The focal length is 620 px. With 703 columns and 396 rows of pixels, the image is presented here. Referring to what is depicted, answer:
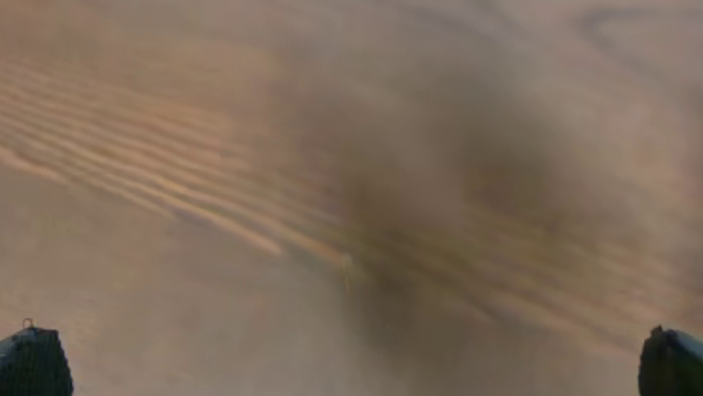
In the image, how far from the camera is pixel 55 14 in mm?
466

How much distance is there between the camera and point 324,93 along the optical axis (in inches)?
17.25

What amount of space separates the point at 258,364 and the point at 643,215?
260 mm

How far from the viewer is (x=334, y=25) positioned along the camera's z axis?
0.464 m

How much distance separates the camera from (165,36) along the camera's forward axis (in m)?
0.458

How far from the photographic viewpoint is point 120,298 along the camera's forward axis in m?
0.374

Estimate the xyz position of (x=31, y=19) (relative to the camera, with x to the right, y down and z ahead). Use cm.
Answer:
(-24.9, -13.8, 46.4)

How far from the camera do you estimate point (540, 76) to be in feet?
1.464

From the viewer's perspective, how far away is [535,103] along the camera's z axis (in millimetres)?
437

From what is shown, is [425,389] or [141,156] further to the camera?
[141,156]

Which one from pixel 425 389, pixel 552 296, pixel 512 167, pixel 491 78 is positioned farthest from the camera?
pixel 491 78

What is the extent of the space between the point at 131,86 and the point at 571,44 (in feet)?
1.075

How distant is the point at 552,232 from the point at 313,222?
0.152m

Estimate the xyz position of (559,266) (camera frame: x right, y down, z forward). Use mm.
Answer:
(129, 42, 387)

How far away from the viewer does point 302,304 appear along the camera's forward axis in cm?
37.5

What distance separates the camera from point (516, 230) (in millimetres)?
397

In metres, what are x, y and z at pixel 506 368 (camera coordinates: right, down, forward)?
(0.089, 0.097, 0.361)

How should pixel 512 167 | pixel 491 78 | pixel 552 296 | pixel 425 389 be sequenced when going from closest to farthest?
pixel 425 389
pixel 552 296
pixel 512 167
pixel 491 78

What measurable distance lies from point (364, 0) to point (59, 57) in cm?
23.5

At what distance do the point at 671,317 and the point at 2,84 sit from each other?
1.560ft

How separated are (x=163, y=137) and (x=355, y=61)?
14.7 centimetres

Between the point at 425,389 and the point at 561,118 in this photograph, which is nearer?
the point at 425,389
